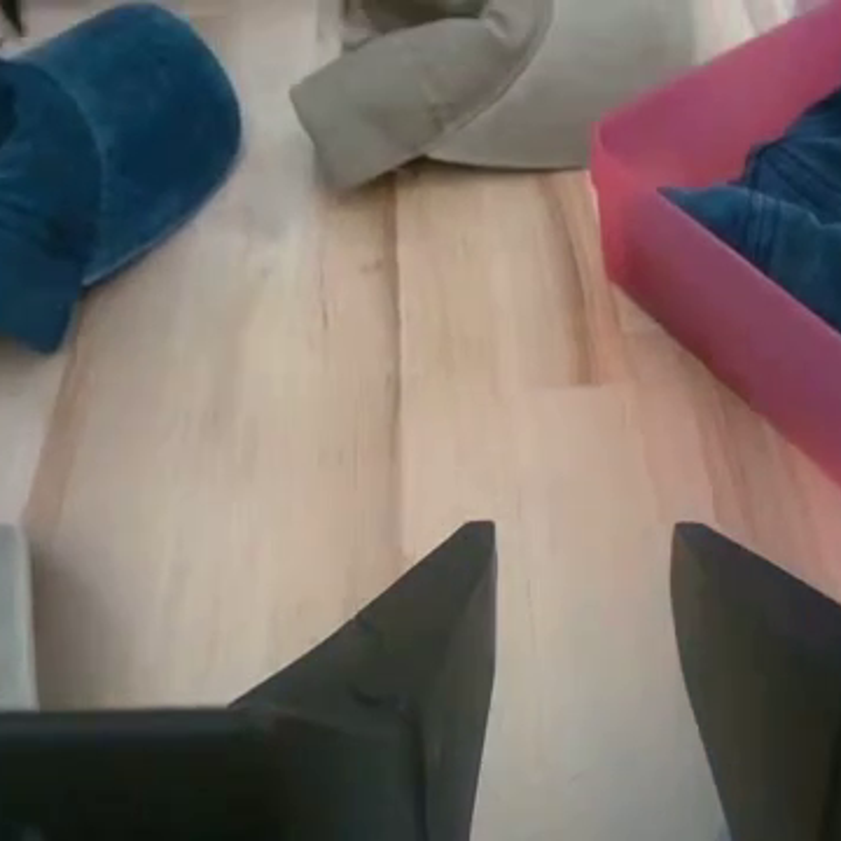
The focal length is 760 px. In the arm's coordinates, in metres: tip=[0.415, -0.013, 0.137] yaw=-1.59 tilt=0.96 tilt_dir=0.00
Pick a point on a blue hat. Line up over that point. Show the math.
Blue hat: at (1, 164)
Where the gripper would land: (565, 755)
Offset right in the image ≈ -0.220 m
Offset up in the image ≈ 0.206 m
Image right, in the arm's axes = (cos(yaw), sin(yaw)) = (cos(-1.59), sin(-1.59)) = (-0.019, -1.000)
Image up, in the arm's axes = (-sin(yaw), cos(yaw)) = (1.000, -0.019)
Move = offset right × image right + offset up × image up = -0.220 × (-0.019, -1.000) + 0.206 × (1.000, -0.019) = (0.210, 0.216) m
Goal = tip + move = (0.415, -0.013) + (0.210, 0.216) = (0.625, 0.203) m
Distance to move = √(0.210² + 0.216²) = 0.301 m
Lined up to begin with (within 0.02 m)? 0.301 ≥ 0.02, so no
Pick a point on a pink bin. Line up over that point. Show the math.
Pink bin: at (713, 258)
Where the gripper would land: (565, 755)
Offset right in the image ≈ 0.052 m
Offset up in the image ≈ 0.146 m
Image right, in the arm's axes = (cos(yaw), sin(yaw)) = (cos(-1.59), sin(-1.59)) = (-0.019, -1.000)
Image up, in the arm's axes = (-sin(yaw), cos(yaw)) = (1.000, -0.019)
Move = offset right × image right + offset up × image up = 0.052 × (-0.019, -1.000) + 0.146 × (1.000, -0.019) = (0.145, -0.055) m
Goal = tip + move = (0.415, -0.013) + (0.145, -0.055) = (0.560, -0.068) m
Distance to move = √(0.145² + (-0.055)²) = 0.155 m
Lined up to begin with (within 0.02 m)? 0.155 ≥ 0.02, so no
